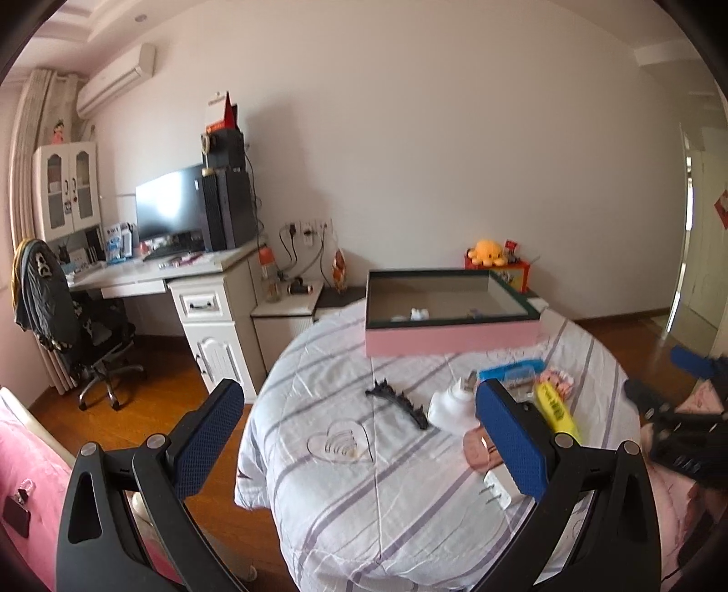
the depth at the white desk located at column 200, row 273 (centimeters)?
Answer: I'd estimate 99 cm.
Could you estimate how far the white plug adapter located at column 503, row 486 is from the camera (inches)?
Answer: Its depth is about 7 in.
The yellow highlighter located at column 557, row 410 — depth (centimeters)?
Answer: About 24 cm.
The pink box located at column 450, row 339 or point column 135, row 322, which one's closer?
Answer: That's the pink box located at column 450, row 339.
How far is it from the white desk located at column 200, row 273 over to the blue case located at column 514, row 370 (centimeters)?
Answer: roughly 109 cm
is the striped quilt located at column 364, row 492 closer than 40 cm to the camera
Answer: Yes.
